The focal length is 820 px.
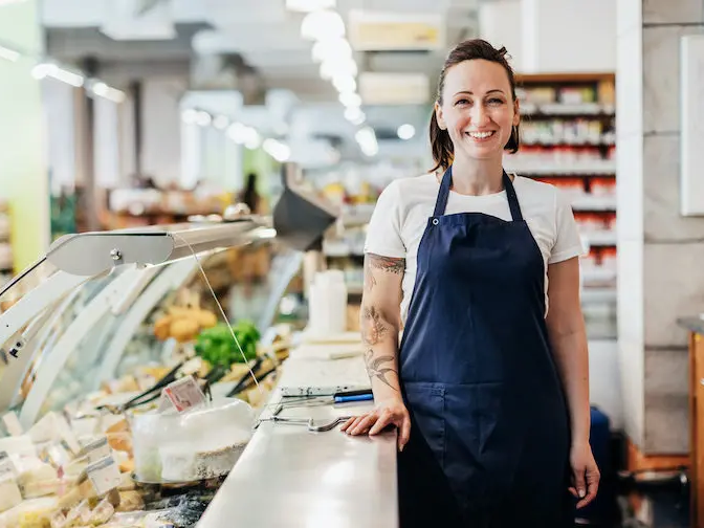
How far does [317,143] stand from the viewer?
23.1m

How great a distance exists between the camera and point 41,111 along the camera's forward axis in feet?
34.5

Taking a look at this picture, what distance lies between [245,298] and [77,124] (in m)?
9.25

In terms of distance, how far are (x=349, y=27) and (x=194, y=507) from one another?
8.39 meters

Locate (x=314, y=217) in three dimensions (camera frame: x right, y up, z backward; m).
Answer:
(-0.18, 0.23, -4.02)

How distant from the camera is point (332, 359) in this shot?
2980 mm

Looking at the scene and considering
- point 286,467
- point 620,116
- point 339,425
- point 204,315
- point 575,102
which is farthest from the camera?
point 575,102

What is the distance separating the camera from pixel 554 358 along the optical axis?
2.15 m

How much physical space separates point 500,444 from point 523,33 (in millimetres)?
6240

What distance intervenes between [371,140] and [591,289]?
15403mm

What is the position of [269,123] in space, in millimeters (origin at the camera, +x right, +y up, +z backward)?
(-2092, 3584, -20881)

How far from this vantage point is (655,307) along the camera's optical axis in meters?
4.34

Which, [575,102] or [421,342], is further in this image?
[575,102]

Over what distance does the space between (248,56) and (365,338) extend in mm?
10685

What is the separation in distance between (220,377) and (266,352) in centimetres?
50

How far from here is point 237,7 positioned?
29.3ft

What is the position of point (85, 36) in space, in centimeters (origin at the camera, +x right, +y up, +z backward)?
(-388, 331, -1190)

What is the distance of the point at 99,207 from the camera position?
502 inches

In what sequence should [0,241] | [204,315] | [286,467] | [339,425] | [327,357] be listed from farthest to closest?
[0,241] → [204,315] → [327,357] → [339,425] → [286,467]

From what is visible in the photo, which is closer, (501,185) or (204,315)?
(501,185)

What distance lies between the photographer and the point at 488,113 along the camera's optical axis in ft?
6.49

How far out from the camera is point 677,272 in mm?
4307

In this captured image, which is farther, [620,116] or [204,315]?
[620,116]
